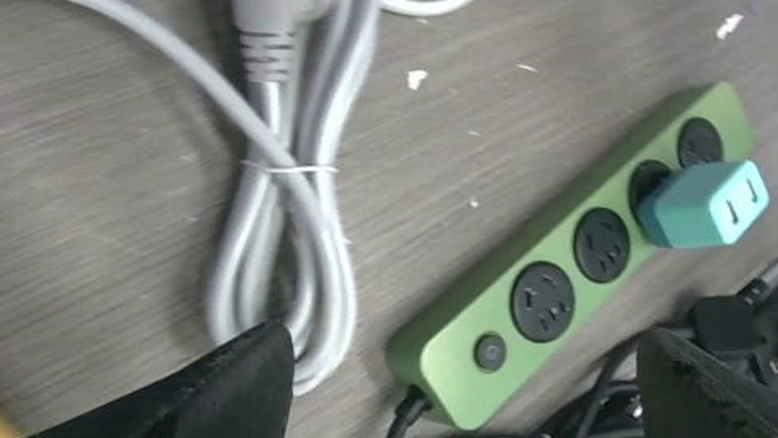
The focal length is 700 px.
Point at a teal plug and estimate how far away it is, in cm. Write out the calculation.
Pixel: (707, 203)
Opposite edges: (636, 212), (769, 199)
Size in pixels = √((769 - 636)² + (212 - 199)²) = 134 px
Real size ≈ 6.1 cm
Depth = focal length × real size / size in pixels = 700 × 6.1 / 134 = 31.9 cm
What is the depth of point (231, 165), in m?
0.268
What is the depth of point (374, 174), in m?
0.302
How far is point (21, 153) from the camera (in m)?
0.231
